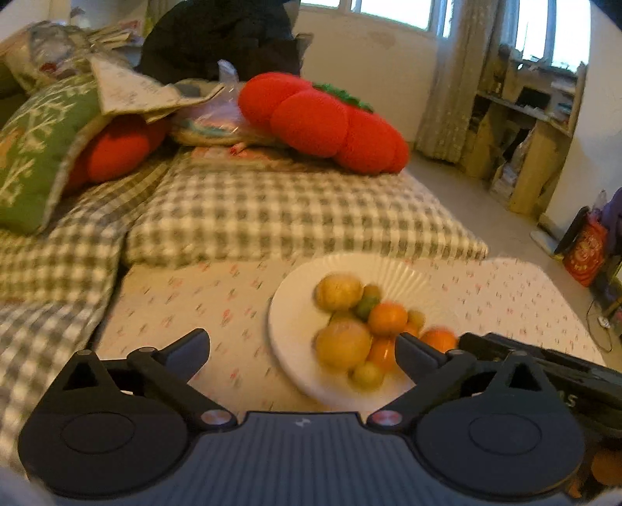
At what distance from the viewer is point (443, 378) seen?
75mm

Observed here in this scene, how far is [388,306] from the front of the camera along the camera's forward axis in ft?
0.874

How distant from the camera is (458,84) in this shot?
167.9 centimetres

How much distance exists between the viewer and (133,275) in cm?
35.4

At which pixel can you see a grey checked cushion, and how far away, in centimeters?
(279,210), 40.4 centimeters

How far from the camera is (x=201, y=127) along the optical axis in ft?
1.715

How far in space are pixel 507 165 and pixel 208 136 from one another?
77.25 inches

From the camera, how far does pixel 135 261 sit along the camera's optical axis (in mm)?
363

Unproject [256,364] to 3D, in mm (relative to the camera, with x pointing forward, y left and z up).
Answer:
(284, 47, -102)

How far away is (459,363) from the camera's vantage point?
0.081m

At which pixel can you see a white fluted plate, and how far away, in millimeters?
[295, 311], 304 millimeters

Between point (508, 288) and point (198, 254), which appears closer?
point (198, 254)

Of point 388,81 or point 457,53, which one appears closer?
point 457,53

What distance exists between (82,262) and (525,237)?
1940mm

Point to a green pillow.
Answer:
(34, 156)

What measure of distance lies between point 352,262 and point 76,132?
0.459m

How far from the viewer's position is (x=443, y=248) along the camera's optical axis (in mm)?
452

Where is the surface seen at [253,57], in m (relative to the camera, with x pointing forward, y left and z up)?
(0.829, 0.174, 0.746)

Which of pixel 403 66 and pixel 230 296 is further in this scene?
pixel 403 66

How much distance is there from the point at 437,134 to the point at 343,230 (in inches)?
82.98
